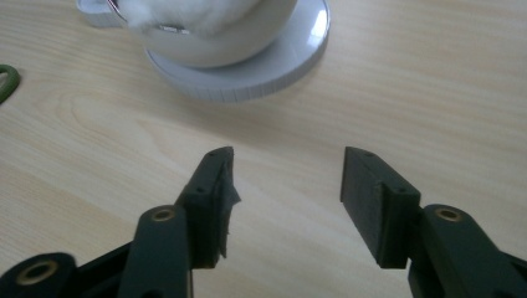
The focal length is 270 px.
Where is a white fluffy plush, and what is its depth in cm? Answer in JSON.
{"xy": [204, 15], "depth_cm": 13.9}
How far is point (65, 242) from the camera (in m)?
0.173
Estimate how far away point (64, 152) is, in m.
0.205
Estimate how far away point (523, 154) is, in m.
0.171
